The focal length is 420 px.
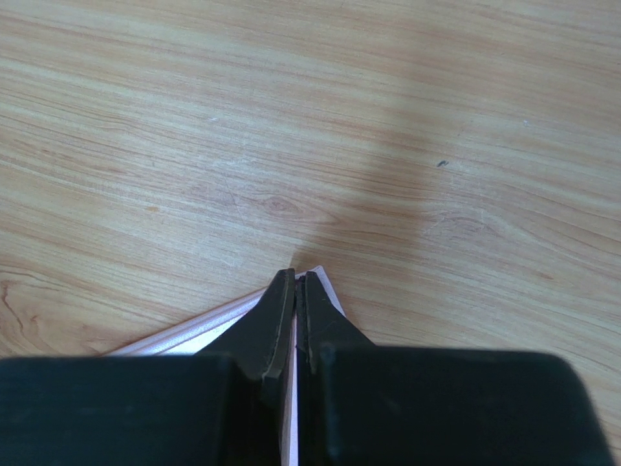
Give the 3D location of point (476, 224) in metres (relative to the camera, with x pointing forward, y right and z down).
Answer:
(0.139, 0.054, -0.003)

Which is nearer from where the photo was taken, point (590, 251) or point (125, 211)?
point (590, 251)

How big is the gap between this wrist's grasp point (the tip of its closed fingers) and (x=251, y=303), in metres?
0.024

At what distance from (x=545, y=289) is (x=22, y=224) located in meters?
0.201

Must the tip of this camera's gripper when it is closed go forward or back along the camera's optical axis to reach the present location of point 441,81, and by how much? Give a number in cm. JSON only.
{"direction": "back", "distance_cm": 2.2}

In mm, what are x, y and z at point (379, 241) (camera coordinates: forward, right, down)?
(146, 24, 3)

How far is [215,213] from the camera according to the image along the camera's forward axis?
15.2cm

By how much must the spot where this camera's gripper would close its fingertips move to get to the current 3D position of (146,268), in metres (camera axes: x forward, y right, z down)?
(0.015, -0.059, -0.003)

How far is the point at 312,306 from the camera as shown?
0.350 ft

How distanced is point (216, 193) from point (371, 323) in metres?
0.075

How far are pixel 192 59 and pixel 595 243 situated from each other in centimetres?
14.3

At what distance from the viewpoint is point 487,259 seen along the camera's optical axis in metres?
0.142

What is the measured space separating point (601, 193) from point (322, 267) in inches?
3.58

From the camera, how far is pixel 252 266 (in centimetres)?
15.7

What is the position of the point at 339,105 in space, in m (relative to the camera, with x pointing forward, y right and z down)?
(0.134, 0.009, -0.041)

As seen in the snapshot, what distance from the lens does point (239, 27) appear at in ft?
0.429

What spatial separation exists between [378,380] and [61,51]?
0.532 ft

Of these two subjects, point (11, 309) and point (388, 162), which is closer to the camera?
point (388, 162)

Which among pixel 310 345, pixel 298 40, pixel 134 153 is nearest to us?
pixel 310 345

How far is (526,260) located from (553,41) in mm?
67

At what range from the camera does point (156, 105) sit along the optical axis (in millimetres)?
143

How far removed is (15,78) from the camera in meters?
0.148

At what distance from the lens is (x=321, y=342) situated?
0.273 ft

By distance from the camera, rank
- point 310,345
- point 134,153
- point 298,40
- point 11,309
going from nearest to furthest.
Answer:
point 310,345 → point 298,40 → point 134,153 → point 11,309

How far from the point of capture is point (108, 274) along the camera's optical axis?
168 mm

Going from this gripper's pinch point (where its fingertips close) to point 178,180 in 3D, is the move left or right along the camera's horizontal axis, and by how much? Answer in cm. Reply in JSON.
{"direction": "left", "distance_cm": 4.2}

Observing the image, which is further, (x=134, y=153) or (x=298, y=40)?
(x=134, y=153)
